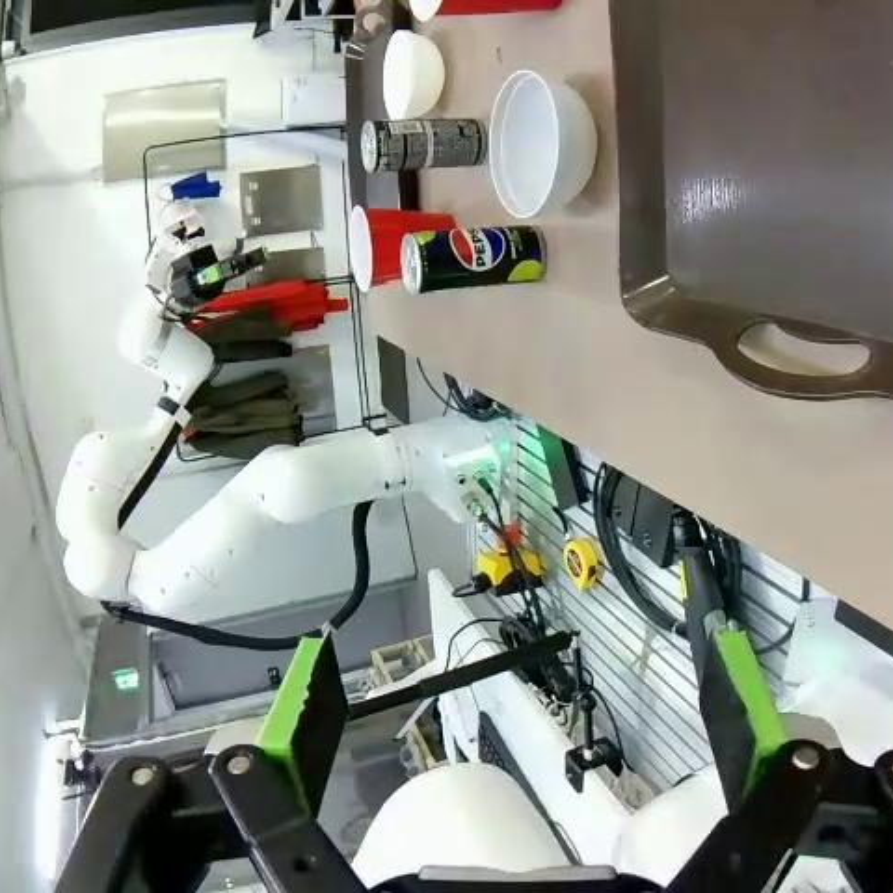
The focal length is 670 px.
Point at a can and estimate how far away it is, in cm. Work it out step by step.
Position in the image: (499, 255)
Endpoints: (403, 264), (544, 250)
Apparent span = √((544 − 403)² + (264 − 250)²) = 142 px
Physical span ≈ 12.0 cm
Distance = focal length × physical span / apparent span = 670 × 12.0 / 142 = 56.6 cm
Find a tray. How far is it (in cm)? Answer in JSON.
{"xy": [847, 172], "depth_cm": 27.1}
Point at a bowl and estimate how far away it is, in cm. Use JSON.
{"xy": [529, 153], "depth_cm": 50.4}
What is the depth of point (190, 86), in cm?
347.4
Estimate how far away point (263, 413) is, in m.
4.358
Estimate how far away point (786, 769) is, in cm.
9.0
